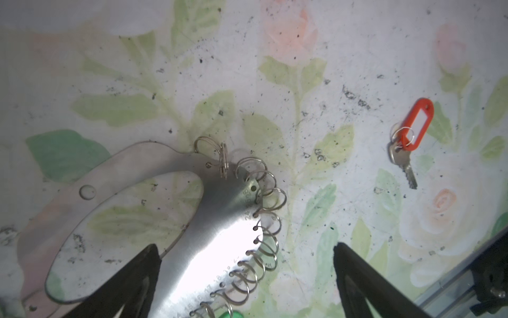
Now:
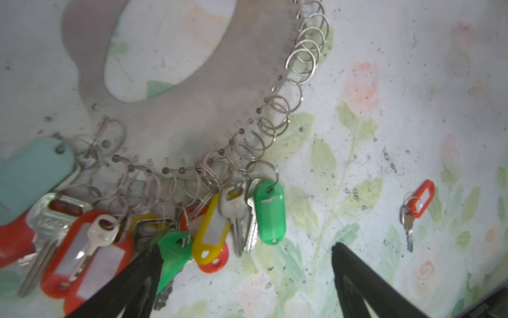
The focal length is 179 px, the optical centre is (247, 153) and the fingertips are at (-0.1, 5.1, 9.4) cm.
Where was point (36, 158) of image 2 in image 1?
out of view
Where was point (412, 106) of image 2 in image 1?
[371, 15]
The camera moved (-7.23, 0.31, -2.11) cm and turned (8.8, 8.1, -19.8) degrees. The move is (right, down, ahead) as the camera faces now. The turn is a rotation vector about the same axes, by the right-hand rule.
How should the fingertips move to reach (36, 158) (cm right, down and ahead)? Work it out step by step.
In image 1: out of view, so can't triangulate
Depth ≈ 9.3 cm
Right of the camera = (x - centre x) · depth / focal length = (36 - 247) · 9.3 / 179 = -11.0 cm
Down from the camera = (y - centre y) · depth / focal length = (158 - 153) · 9.3 / 179 = 0.3 cm
From the fingertips = (right, down, depth) - fingertips = (-11.0, 0.3, 9.3) - (-0.1, 5.1, 9.4) = (-10.9, -4.8, -0.1) cm
Is that point where the fingertips would close? no
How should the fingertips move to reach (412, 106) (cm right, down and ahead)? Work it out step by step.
In image 1: (371, 15)
Lens distortion: small
Corrected for the turn = (371, 15) rotated by (-8.8, -8.1, 19.8) degrees = (357, 100)
Shift in x = 357 - 412 = -55 px
Pixels from centre = 357 - 247 = 110 px
Depth = (focal length · move right - pixels from centre · move ahead) / shift = (179 · (-7.23) - 110 · (-2.11)) / (-55) = (-1294.17 - (-232.1)) / (-55) = -1062.07 / (-55) = 19.3 cm
Right of the camera ≈ 17.9 cm
Down from the camera ≈ -4.7 cm
From the fingertips = (right, down, depth) - fingertips = (17.9, -4.7, 19.3) - (-0.1, 5.1, 9.4) = (18.0, -9.8, 9.9) cm
Is that point where the fingertips would close? no
